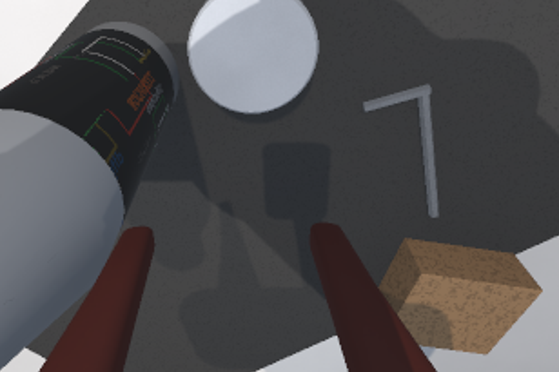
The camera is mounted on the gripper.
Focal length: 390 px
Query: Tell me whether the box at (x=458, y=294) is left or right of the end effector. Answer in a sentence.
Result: Relative to the end effector, the box at (x=458, y=294) falls on the right.
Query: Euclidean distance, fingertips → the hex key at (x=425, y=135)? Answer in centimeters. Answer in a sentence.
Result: The Euclidean distance from the gripper fingertips to the hex key at (x=425, y=135) is 13.7 cm.
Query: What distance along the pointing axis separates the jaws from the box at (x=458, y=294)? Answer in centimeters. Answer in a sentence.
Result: For the fingertips to be even with the box at (x=458, y=294), the arm must advance 7.9 cm.
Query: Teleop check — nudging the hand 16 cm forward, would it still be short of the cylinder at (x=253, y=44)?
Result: Nope
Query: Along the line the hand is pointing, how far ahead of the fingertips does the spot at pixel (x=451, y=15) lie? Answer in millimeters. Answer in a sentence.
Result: Counting only the direction the gripper points, the spot at pixel (x=451, y=15) is ahead of the jaw tips by 98 mm.
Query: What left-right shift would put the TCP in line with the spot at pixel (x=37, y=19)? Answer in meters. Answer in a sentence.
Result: Relative to the jaws, the side-to-side position of the spot at pixel (x=37, y=19) is 0.085 m to the left.
